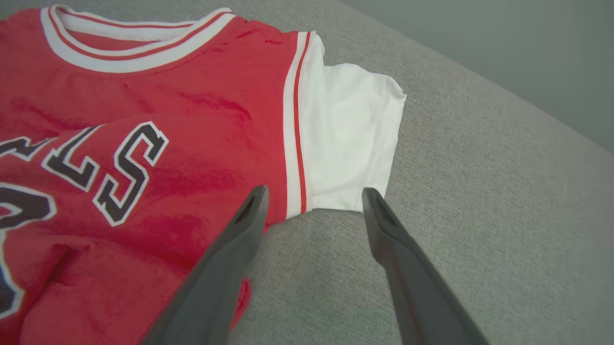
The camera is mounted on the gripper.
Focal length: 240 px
1. Distance from camera to the surface at 148,56 minus distance to the surface at 121,126: what is it? A rough figure will do.
Approx. 29 mm.
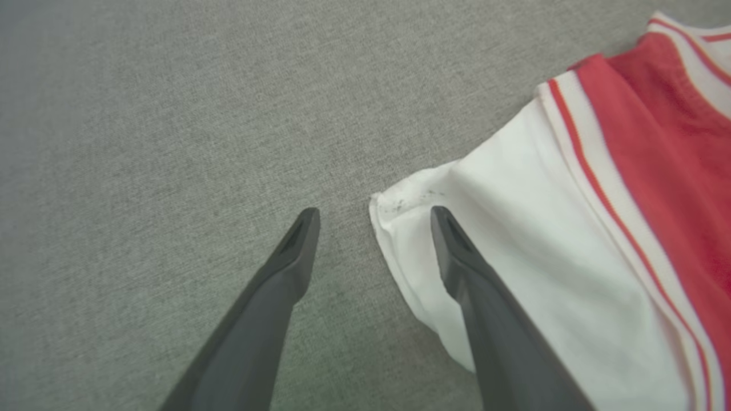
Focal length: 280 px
2. Distance from camera to the surface at 80,92 minus distance to the surface at 252,302: what is it? A rough figure will do.
Approx. 72 mm.
